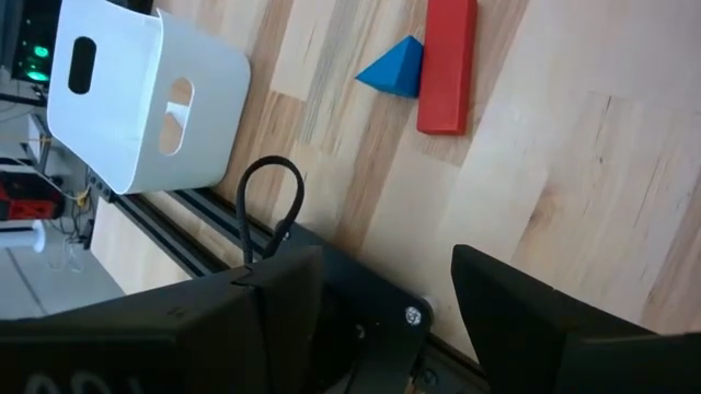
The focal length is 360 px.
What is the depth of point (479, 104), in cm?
20.0
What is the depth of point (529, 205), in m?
0.187
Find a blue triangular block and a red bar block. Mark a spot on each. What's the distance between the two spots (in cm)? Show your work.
Blue triangular block: pixel (392, 74), depth ~ 19.9 cm
Red bar block: pixel (451, 18), depth ~ 19.5 cm
Offset in the image plane ~ 4.4 cm
Depth offset = 19.9 - 19.5 = 0.4 cm
Distance = sqrt(offset in the image plane**2 + depth offset**2) = sqrt(4.4**2 + 0.4**2) = 4.4 cm
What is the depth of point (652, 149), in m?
0.159
